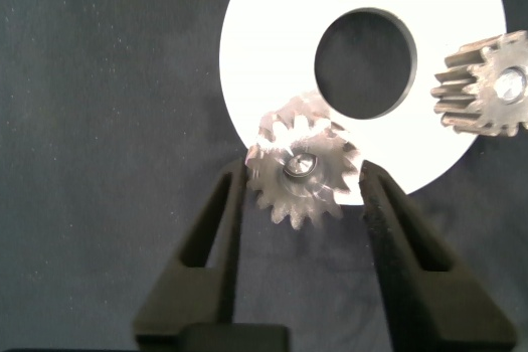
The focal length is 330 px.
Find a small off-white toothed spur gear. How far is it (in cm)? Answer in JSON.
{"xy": [494, 90], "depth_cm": 12.9}
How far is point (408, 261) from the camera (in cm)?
8.0
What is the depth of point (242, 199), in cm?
10.5
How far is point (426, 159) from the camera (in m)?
0.169
